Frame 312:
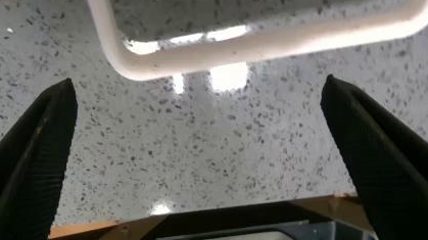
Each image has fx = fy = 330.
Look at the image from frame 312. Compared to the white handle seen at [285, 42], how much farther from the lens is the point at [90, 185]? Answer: It's 6.9 centimetres farther away.
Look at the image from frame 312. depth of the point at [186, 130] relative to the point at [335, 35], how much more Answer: 5.5 centimetres.
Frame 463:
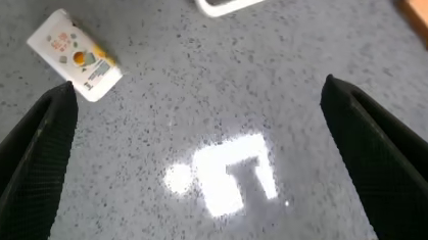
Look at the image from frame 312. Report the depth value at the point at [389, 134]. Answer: Approximately 9.7 centimetres.
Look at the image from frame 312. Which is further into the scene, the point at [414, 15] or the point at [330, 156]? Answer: The point at [330, 156] is more distant.
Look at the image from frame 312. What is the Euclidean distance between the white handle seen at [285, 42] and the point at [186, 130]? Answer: About 8.5 centimetres, straight-line.
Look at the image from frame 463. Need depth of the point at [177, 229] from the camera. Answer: Maybe 36.2 centimetres.
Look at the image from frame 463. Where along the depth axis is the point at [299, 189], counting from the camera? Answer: About 38.0 centimetres.
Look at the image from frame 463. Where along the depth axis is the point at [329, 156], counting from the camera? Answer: 37.9 centimetres or so.
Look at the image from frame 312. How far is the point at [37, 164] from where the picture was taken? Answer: The depth is 8.3 centimetres.
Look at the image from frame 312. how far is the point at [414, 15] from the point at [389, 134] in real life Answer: Around 8.4 centimetres, point to point.
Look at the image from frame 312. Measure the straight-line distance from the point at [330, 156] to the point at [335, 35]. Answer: Just about 10.8 centimetres.
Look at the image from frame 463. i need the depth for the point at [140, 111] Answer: The point at [140, 111] sits about 33.4 centimetres away.
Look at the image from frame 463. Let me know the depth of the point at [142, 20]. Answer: It's 31.9 centimetres away.
